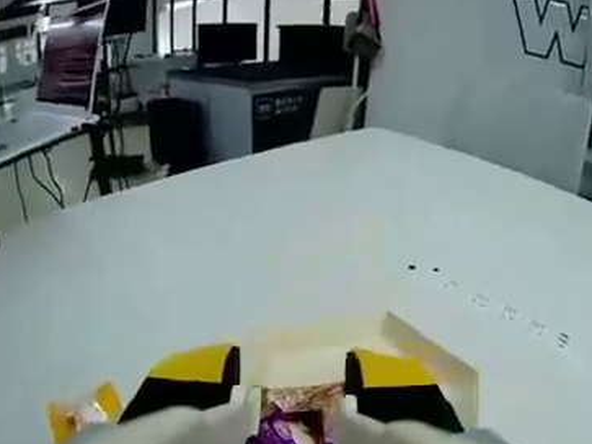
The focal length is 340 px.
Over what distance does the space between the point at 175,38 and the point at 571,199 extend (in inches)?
223.51

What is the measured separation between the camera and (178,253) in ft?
1.459

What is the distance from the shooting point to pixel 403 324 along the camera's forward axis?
0.309 m

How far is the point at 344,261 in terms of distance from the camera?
0.450 metres

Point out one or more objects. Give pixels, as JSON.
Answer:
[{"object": "tray", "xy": [439, 369]}]

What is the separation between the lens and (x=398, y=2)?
80.87 inches

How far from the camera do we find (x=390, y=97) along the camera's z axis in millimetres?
2419

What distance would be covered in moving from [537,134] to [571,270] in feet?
2.052

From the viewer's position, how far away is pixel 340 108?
2.510 m

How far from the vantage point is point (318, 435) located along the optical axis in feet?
0.708

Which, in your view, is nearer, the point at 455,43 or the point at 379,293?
the point at 379,293

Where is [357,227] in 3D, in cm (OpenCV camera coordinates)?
(9.6, 1.0, 53.0)

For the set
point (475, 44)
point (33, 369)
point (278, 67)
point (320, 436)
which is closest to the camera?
point (320, 436)

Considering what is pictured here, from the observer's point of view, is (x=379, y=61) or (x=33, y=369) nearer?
(x=33, y=369)

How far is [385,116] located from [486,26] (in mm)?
1060

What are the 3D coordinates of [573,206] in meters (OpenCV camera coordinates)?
(0.662, -0.020, 0.625)

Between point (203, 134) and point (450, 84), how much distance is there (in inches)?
72.99

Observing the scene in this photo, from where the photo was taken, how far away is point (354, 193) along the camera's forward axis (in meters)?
0.633
